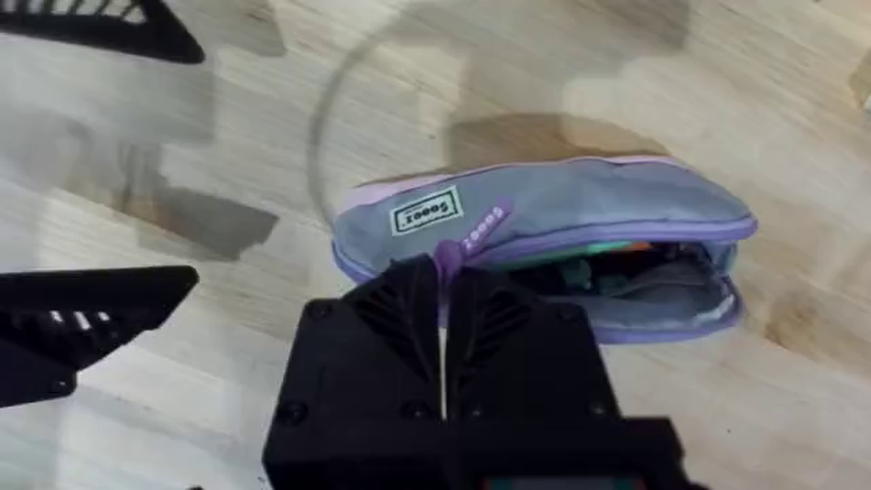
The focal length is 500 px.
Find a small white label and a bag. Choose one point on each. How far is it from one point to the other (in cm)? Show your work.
Small white label: pixel (437, 208), depth ≈ 22.9 cm
Bag: pixel (613, 232), depth ≈ 20.4 cm
Difference in the image plane ≈ 7.3 cm
Depth difference = 22.9 - 20.4 = 2.5 cm
Total distance = √(difference in the image plane² + depth difference²) = √(7.3² + 2.5²) = 7.7 cm
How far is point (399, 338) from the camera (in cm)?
15.4
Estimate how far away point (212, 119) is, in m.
0.303
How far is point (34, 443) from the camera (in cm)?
37.4
